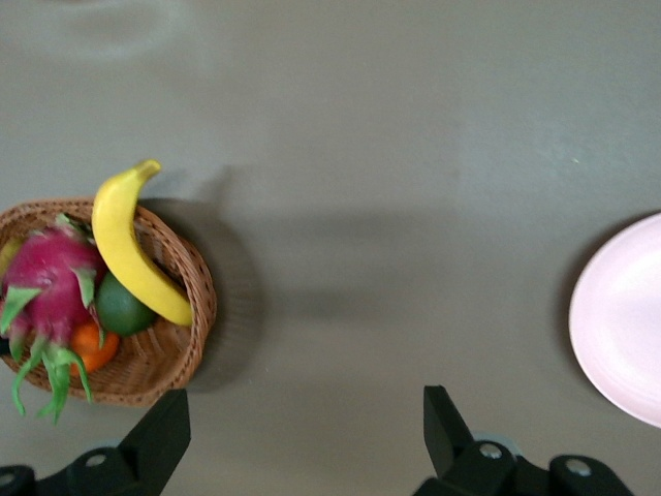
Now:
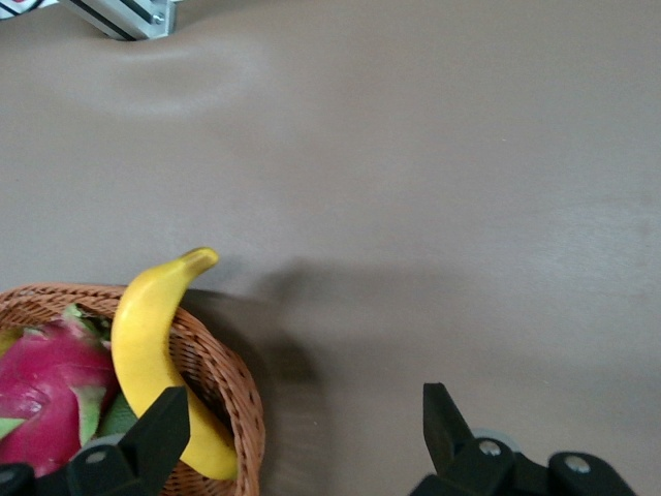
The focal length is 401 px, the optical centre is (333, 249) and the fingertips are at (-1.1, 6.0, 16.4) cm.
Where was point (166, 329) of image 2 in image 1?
[130, 219]
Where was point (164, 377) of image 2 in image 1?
[134, 253]
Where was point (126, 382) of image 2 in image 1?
[107, 257]
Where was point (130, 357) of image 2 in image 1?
[107, 239]
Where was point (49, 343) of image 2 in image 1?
[49, 240]
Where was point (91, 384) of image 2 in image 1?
[85, 267]
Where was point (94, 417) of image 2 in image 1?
[90, 288]
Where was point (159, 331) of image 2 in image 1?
[125, 220]
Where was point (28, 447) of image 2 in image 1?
[47, 309]
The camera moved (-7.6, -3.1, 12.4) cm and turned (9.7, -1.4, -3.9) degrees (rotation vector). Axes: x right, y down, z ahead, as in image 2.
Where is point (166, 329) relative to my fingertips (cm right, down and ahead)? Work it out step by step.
Match in image 1: (130, 219)
Lens distortion: small
Corrected for the turn = (130, 219) rotated by (-9.7, 1.4, 3.9) degrees = (143, 274)
Disparity in y = 274 - 329 = -55 px
Pixels from centre = 274 - 249 = 25 px
Depth = (focal length * move down - pixels from centre * move ahead) / disparity = (401 * (-3.1) - 25 * 12.4) / (-55) = (-1243.1 - 310) / (-55) = -1553.1 / (-55) = 28.2 cm
Right of the camera = (x - centre x) * depth / focal length = (166 - 333) * 28.2 / 401 = -11.7 cm
Down from the camera = (y - centre y) * depth / focal length = (329 - 249) * 28.2 / 401 = 5.6 cm
Offset = (right, down, depth) - fingertips = (-11.7, 5.6, 28.2) - (-1.1, 6.0, 16.4) = (-10.6, -0.4, 11.8) cm
Is that point where the fingertips would close? no
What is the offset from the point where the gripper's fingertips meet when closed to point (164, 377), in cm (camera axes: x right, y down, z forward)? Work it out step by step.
Match in image 1: (134, 253)
Lens distortion: small
Corrected for the turn = (134, 253) rotated by (-9.7, 1.4, 3.9) degrees = (141, 308)
Disparity in y = 308 - 377 = -69 px
Pixels from centre = 308 - 249 = 59 px
Depth = (focal length * move down - pixels from centre * move ahead) / disparity = (401 * (-3.1) - 59 * 12.4) / (-69) = (-1243.1 - 731.6) / (-69) = -1974.7 / (-69) = 28.6 cm
Right of the camera = (x - centre x) * depth / focal length = (164 - 333) * 28.6 / 401 = -12.1 cm
Down from the camera = (y - centre y) * depth / focal length = (377 - 249) * 28.6 / 401 = 9.1 cm
Offset = (right, down, depth) - fingertips = (-12.1, 9.1, 28.6) - (-1.1, 6.0, 16.4) = (-11.0, 3.1, 12.2) cm
Is that point where the fingertips would close? no
